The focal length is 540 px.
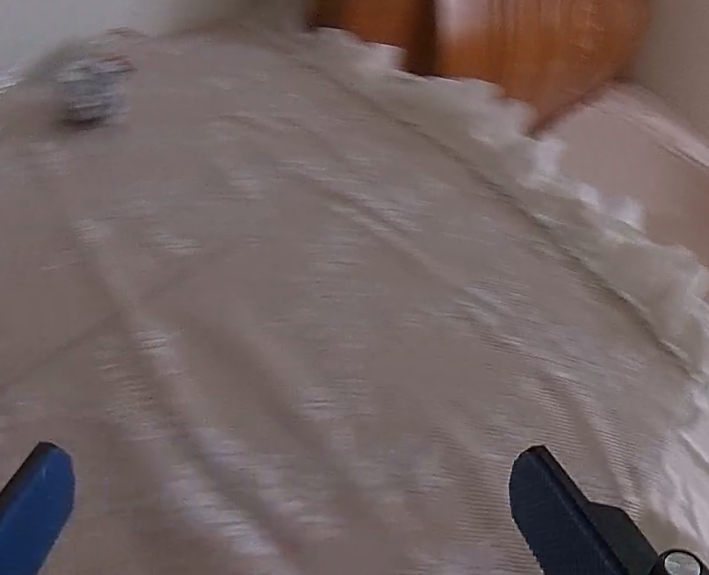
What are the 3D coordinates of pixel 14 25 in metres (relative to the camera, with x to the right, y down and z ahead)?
(-0.288, -0.236, 0.363)

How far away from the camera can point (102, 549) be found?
0.665ft

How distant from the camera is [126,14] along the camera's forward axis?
0.446 m

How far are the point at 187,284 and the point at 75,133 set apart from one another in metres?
0.182

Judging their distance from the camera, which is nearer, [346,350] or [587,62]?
[346,350]

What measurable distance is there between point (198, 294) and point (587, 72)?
1190 mm

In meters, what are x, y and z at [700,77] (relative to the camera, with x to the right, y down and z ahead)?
(1.171, -0.697, 1.430)

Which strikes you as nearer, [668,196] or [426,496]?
[426,496]

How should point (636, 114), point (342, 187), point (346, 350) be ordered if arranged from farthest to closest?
point (636, 114), point (342, 187), point (346, 350)

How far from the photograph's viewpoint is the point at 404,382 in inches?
11.64

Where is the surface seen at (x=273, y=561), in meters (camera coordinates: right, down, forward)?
(-0.034, 0.124, 0.221)

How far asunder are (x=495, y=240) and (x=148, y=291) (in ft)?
0.789

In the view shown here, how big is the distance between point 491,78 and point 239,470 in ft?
2.286

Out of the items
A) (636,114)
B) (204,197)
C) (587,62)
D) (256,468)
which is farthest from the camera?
(636,114)

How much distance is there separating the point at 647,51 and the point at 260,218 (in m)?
1.756

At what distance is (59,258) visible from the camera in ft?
0.960

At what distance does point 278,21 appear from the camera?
53.1cm

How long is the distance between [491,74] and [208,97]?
486mm

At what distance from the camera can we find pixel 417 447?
0.897ft

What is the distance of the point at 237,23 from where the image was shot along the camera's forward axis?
54.0 centimetres

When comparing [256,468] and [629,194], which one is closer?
[256,468]

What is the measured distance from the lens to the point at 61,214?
315 millimetres

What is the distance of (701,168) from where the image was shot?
1333mm
